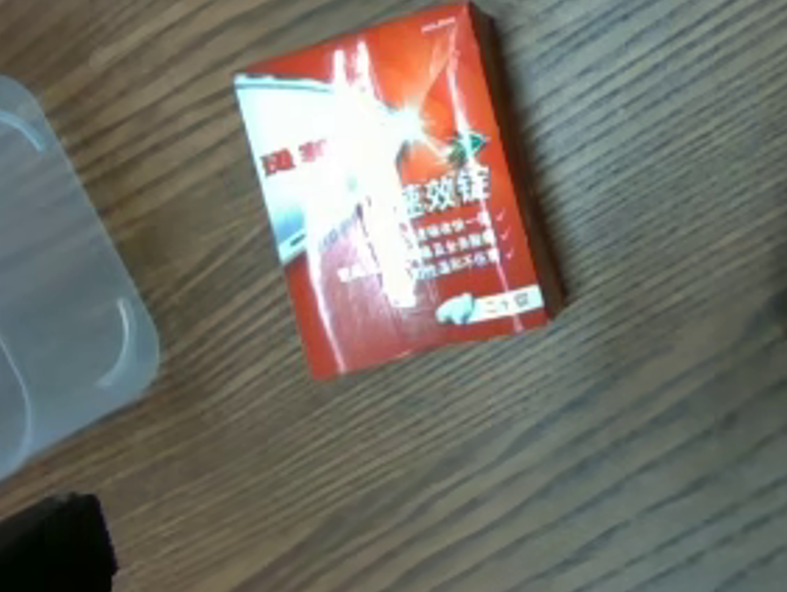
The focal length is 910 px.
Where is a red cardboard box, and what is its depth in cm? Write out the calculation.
Location: (408, 247)
Endpoints: (357, 34), (437, 345)
Size in the image = √((437 − 357)² + (345 − 34)²) = 321 px
True size ≈ 8.5 cm
Distance = focal length × true size ÷ size in the image = 910 × 8.5 ÷ 321 = 24.1 cm
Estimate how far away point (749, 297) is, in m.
0.255
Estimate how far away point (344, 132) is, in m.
0.239
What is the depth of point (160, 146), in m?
0.283
